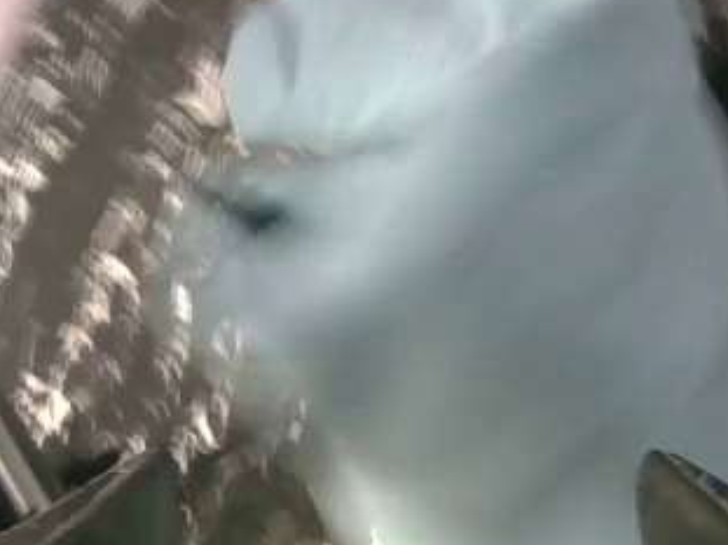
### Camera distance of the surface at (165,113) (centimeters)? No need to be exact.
Looks like 63 cm.

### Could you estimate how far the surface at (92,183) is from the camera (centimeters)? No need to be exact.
About 67 cm.

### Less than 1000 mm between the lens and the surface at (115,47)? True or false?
true

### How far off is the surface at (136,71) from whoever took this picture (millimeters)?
657 mm from the camera.

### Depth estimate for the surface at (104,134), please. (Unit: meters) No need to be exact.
0.67 m from the camera.

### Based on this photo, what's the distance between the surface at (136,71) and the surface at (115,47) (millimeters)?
I'd say 34 mm.

